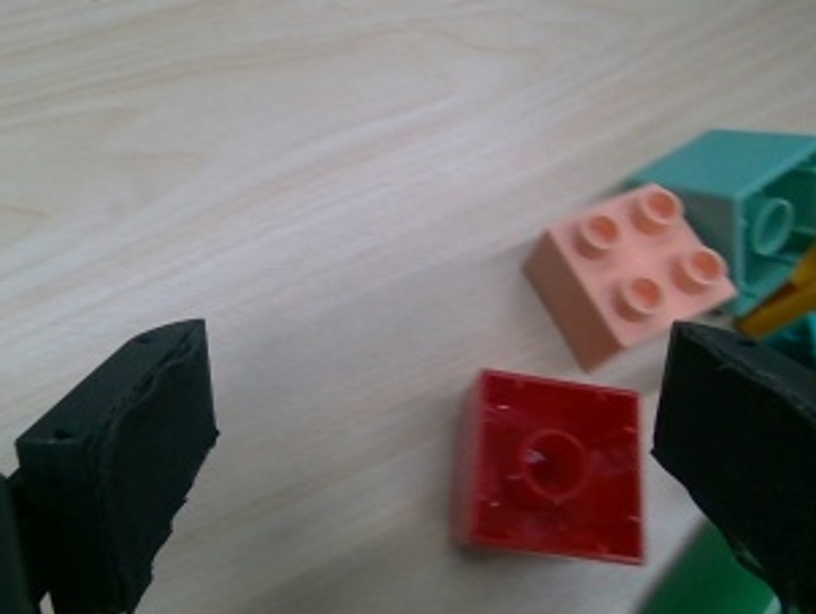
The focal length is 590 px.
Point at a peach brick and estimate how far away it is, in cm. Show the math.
Pixel: (628, 271)
Opposite edges: (550, 308), (694, 233)
Span in pixels = √((694 − 550)² + (308 − 233)²) = 162 px
Real span ≈ 3.5 cm
Depth = focal length × real span ÷ span in pixels = 590 × 3.5 ÷ 162 = 12.7 cm
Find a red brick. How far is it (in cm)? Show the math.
Pixel: (552, 461)
Opposite edges: (469, 456), (641, 476)
Span in pixels = √((641 − 469)² + (476 − 456)²) = 173 px
Real span ≈ 3.3 cm
Depth = focal length × real span ÷ span in pixels = 590 × 3.3 ÷ 173 = 11.3 cm
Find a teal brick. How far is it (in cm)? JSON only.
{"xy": [760, 204], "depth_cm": 13.2}
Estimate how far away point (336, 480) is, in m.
0.125
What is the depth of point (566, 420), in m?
0.119
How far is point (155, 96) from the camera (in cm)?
15.8
